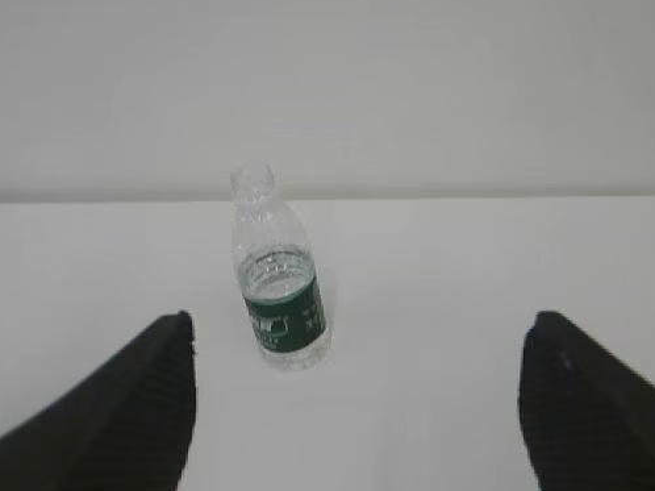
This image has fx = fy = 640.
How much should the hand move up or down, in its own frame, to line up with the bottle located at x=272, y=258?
Down 16.0 cm
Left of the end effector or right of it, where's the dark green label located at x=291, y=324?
Left
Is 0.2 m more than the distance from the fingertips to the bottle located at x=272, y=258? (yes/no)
No
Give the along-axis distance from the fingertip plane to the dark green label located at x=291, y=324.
31.0 cm
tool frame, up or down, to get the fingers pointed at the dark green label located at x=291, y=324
Down
